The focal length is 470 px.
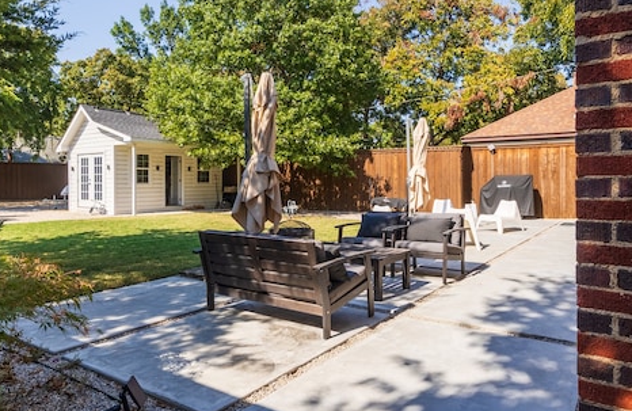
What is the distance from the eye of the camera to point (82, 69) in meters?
29.3

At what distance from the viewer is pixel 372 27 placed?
1948 cm

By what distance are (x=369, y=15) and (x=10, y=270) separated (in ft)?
82.3

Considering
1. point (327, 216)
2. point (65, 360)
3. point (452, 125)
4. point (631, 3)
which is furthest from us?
point (452, 125)

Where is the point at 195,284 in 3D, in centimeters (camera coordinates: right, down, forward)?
(-161, 105, 624)

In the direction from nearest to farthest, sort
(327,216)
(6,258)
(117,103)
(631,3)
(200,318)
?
(631,3) < (6,258) < (200,318) < (327,216) < (117,103)

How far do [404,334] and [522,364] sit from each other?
3.32 ft

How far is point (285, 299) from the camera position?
4437 mm

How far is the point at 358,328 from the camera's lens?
4570 millimetres

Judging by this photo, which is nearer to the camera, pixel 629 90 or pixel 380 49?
pixel 629 90

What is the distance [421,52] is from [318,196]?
34.5 feet

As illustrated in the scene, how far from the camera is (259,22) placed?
15998mm

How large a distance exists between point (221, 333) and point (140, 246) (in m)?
5.67

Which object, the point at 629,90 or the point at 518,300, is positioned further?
the point at 518,300

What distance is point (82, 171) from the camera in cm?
1833

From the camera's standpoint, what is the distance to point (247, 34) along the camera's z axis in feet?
51.6

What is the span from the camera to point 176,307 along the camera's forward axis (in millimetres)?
5187

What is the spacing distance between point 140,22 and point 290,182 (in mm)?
17471

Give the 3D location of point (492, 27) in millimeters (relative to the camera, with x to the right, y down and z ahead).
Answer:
(8916, -9010, 23671)

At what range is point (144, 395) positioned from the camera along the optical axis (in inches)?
121

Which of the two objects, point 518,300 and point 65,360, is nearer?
point 65,360

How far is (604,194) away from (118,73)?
31.8 m

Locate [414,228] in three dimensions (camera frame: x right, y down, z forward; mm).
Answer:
(1447, 331, 7069)
